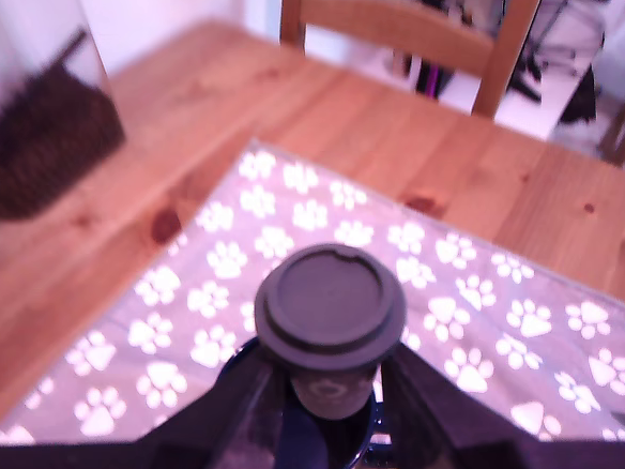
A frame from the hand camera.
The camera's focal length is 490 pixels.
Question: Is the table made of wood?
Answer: Yes, it is wooden.

Question: How far is the spot at pixel column 59, row 278 from where the picture was taken? A rough figure will do. Tell me briefly.
Answer: The depth is 401 millimetres.

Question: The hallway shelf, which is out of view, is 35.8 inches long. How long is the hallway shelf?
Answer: The hallway shelf is 35.8 inches long.

Question: distance camera the spot at pixel column 410, row 132
A rough figure will do. Tell me briefly.
Answer: Its depth is about 529 millimetres.

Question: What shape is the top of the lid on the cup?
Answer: The top of the lid is round.

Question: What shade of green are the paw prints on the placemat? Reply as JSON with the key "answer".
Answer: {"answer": "The paw prints are not green; they are white."}

Question: quick check: the spot at column 414, row 24 or the spot at column 329, row 315 closer to cam? Tell me briefly.
Answer: the spot at column 329, row 315

Question: From this vantage point, how far off is the spot at pixel column 110, row 20? A rough figure will do. Tell me briefly.
Answer: Somewhere near 589 millimetres.

